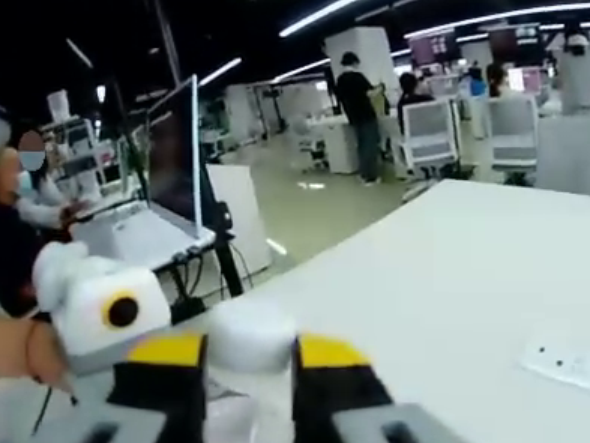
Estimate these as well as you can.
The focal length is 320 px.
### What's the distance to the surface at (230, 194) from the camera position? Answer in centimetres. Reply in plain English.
The surface at (230, 194) has a depth from the camera of 191.3 centimetres.

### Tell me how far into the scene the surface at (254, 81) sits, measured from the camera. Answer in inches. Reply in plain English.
The estimated depth of the surface at (254, 81) from the camera is 215.2 inches.

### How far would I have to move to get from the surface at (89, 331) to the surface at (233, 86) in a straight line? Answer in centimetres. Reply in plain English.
The surface at (89, 331) and the surface at (233, 86) are 582.7 centimetres apart.

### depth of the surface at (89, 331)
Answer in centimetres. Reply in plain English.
Measured from the camera, the surface at (89, 331) is 14.8 centimetres away.

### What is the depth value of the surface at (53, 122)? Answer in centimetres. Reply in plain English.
Looking through the camera, the surface at (53, 122) is about 342.7 centimetres away.

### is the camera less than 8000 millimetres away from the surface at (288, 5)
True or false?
true

